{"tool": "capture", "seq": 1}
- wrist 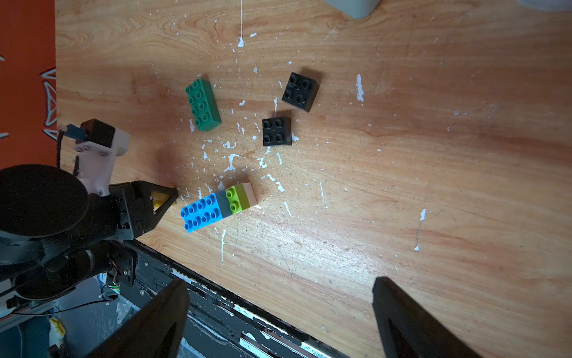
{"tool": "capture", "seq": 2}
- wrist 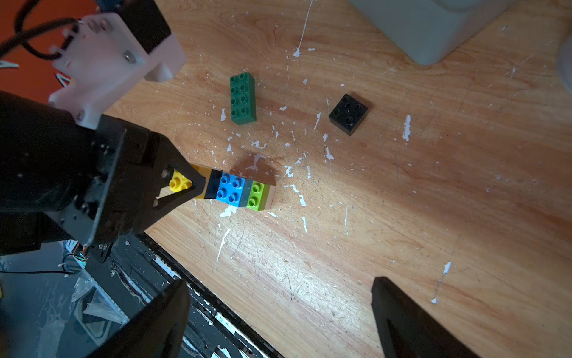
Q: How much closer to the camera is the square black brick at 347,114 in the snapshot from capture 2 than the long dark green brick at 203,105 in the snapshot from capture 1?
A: 2.1 inches
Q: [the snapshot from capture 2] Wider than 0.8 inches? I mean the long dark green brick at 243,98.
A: yep
